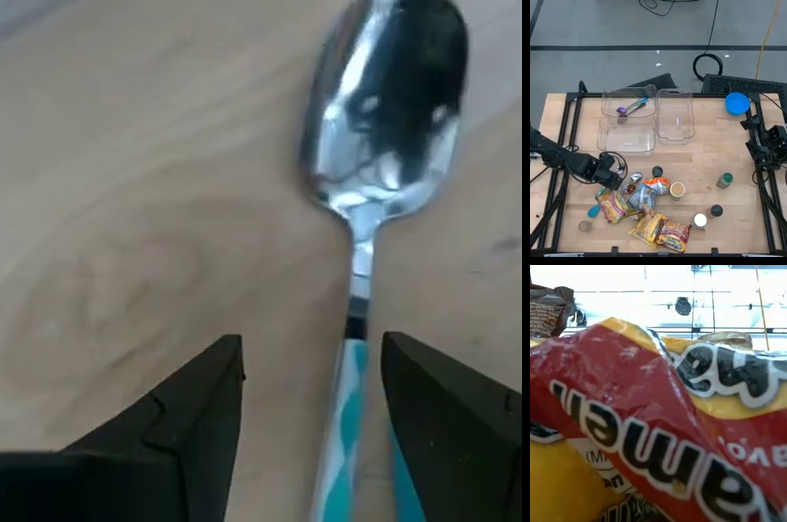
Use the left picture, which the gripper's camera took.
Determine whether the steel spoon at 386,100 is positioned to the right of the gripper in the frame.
Yep.

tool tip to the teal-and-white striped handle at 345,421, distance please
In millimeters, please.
My estimate: 23 millimeters.

